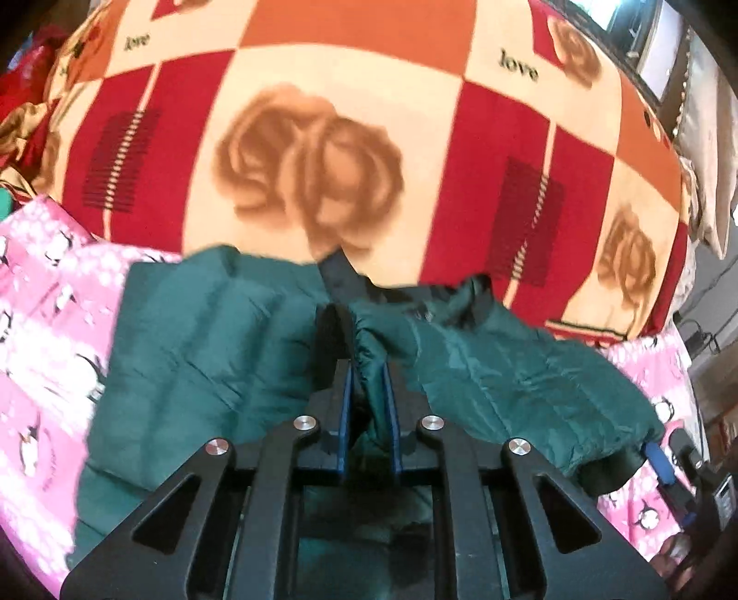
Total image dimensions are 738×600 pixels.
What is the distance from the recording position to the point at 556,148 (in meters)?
0.255

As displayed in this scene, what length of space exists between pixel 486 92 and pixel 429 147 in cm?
10.4

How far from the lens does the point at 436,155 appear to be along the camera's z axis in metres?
0.258

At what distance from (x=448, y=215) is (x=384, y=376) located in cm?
22.4

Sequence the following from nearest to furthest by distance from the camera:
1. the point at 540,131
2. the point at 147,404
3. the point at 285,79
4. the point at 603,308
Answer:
the point at 147,404
the point at 285,79
the point at 540,131
the point at 603,308

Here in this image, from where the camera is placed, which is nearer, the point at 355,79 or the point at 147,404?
the point at 147,404

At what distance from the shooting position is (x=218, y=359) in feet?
0.517

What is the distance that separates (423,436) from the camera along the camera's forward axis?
73 mm

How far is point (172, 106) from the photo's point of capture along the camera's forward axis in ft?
0.719

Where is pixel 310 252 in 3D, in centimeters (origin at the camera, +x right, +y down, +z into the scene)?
(-5.5, -5.1, 27.8)

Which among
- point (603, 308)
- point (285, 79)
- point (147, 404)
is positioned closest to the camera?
point (147, 404)

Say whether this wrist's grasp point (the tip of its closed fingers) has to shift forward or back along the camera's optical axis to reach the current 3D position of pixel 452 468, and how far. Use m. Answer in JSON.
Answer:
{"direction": "back", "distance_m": 0.072}

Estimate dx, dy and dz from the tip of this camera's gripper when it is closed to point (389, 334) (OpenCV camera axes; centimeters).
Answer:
(1.3, -1.8, 2.2)

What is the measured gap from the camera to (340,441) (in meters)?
0.071

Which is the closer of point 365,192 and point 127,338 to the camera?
point 127,338

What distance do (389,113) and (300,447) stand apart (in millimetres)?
288

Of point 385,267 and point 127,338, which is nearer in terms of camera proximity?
point 127,338

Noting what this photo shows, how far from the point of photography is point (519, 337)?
274 millimetres

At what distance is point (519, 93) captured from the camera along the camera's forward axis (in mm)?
227

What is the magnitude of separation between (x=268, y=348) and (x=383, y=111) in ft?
0.799

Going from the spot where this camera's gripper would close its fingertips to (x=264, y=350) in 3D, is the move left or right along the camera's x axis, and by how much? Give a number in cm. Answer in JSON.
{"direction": "left", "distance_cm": 6.5}

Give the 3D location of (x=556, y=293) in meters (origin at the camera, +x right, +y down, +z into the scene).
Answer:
(0.254, -0.013, 0.319)

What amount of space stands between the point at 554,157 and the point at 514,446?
0.351 metres

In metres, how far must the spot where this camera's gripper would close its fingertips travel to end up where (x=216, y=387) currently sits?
0.090

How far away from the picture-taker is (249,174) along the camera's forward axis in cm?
24.9

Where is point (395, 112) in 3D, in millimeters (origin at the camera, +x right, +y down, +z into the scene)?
(30, -191, 239)

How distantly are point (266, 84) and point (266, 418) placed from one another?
0.307 meters
